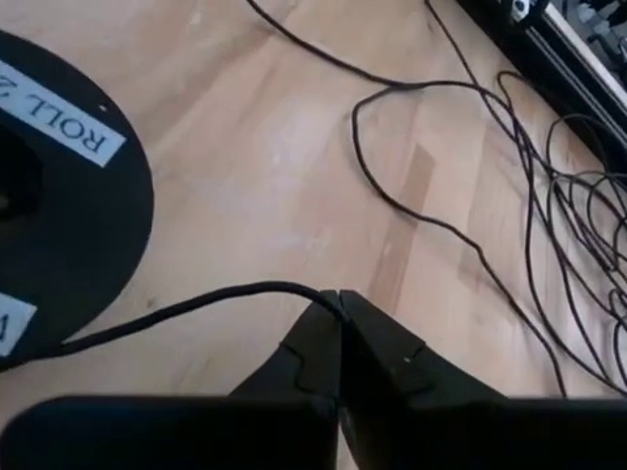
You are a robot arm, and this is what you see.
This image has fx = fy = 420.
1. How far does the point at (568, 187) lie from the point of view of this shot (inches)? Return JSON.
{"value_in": 11.8}
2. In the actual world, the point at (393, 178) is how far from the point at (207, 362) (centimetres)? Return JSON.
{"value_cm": 12.1}
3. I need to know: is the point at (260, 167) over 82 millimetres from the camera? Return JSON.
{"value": true}
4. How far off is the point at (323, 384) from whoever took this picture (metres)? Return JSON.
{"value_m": 0.059}
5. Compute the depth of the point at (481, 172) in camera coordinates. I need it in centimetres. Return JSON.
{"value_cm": 24.4}
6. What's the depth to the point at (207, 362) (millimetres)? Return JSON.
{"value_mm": 121}
